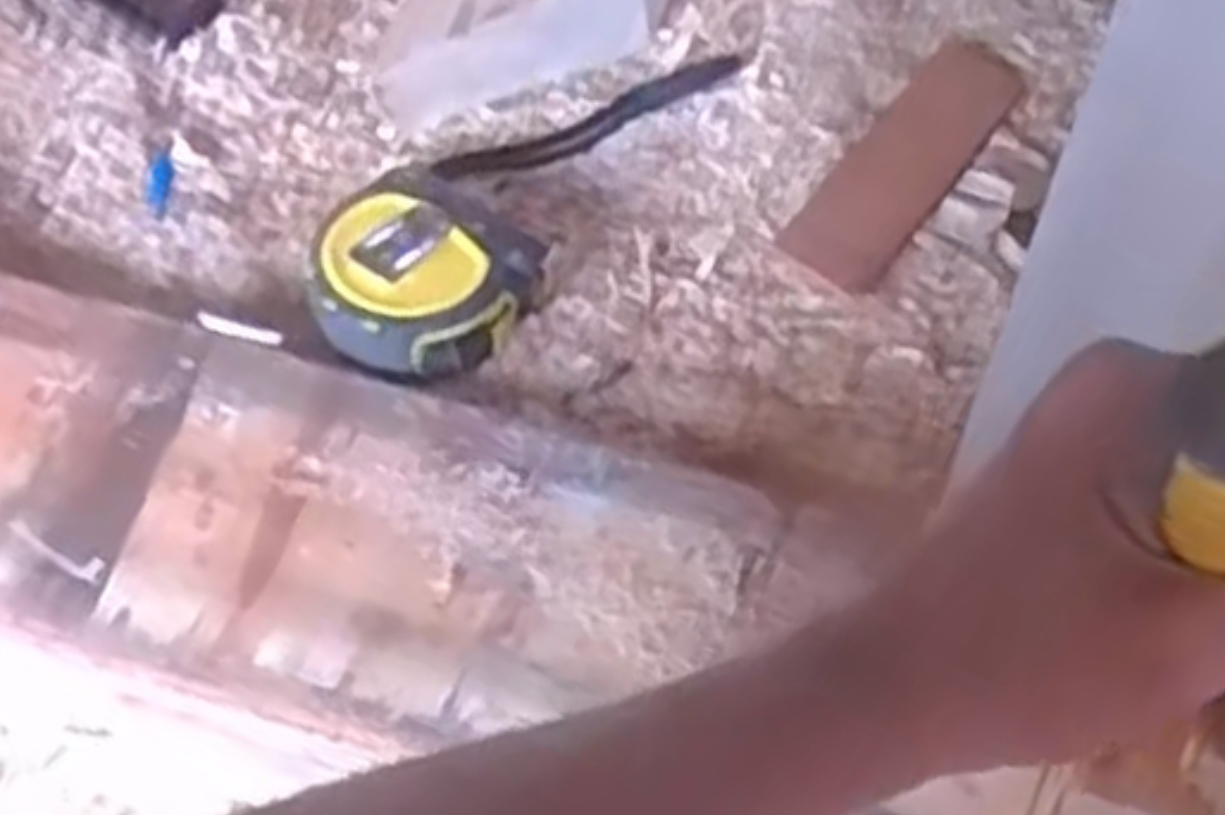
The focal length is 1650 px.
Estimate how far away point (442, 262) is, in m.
0.545
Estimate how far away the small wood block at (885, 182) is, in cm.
59.7
